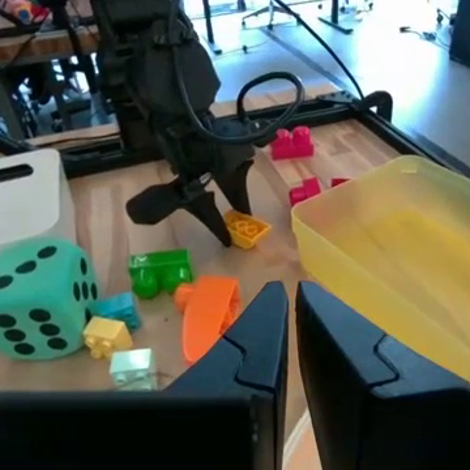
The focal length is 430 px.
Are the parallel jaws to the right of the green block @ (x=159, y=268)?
Yes

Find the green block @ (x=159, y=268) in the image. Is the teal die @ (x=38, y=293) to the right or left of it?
left

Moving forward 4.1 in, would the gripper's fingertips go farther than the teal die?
No

